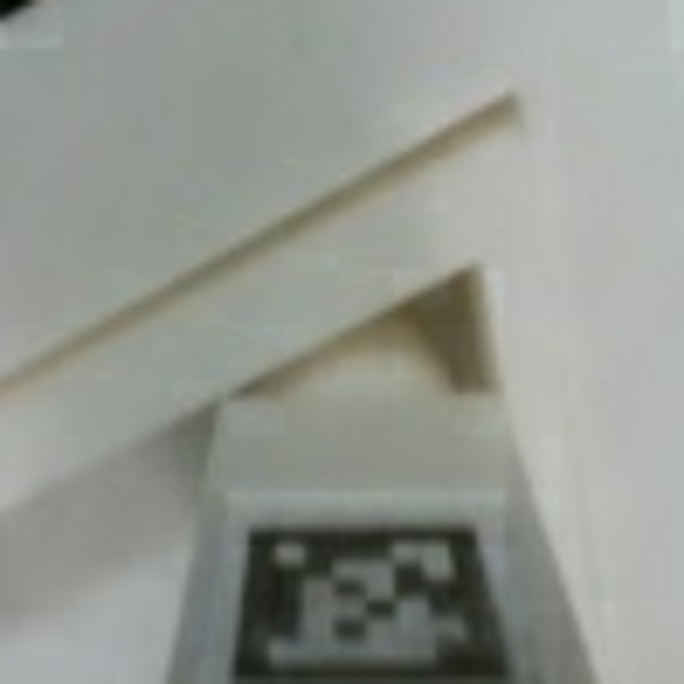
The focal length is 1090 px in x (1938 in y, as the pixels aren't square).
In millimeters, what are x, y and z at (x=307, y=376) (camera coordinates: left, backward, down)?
(4, -129, 2)

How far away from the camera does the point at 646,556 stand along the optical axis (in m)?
0.120

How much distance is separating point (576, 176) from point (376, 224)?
21 mm

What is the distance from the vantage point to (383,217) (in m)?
0.116

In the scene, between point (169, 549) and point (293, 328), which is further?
point (169, 549)

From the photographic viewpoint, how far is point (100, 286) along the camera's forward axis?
0.116 meters

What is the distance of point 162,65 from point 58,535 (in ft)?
0.165

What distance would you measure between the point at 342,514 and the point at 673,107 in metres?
0.042

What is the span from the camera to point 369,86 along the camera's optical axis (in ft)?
0.373

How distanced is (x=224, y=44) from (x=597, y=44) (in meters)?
0.038

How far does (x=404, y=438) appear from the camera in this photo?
11.8cm

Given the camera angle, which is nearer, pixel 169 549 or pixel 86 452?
pixel 86 452

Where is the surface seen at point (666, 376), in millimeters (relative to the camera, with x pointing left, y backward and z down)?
(-34, -117, 2)

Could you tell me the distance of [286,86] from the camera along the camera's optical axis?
0.114 meters

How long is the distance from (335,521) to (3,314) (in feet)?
0.132

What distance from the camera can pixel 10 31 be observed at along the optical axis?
11.3cm

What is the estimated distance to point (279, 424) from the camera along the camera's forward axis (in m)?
0.123

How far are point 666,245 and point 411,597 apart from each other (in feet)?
0.134

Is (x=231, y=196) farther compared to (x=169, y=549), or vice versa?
(x=169, y=549)

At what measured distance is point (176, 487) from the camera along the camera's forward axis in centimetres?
14.6

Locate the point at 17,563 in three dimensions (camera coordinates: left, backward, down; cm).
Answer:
(4.5, -14.8, 1.7)
